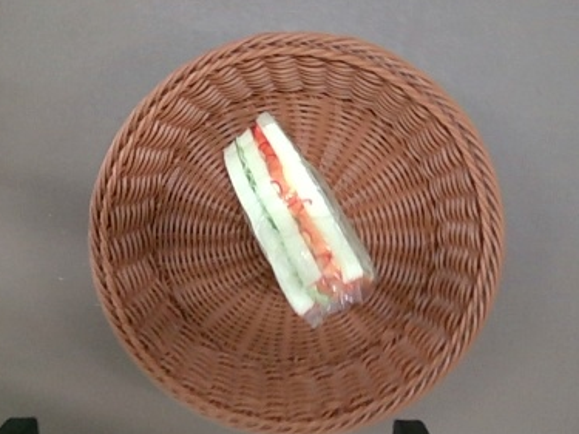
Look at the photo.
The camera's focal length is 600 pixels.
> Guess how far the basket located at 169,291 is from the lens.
47.9 cm
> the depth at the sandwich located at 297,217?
37.3 cm
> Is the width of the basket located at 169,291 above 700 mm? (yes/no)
no
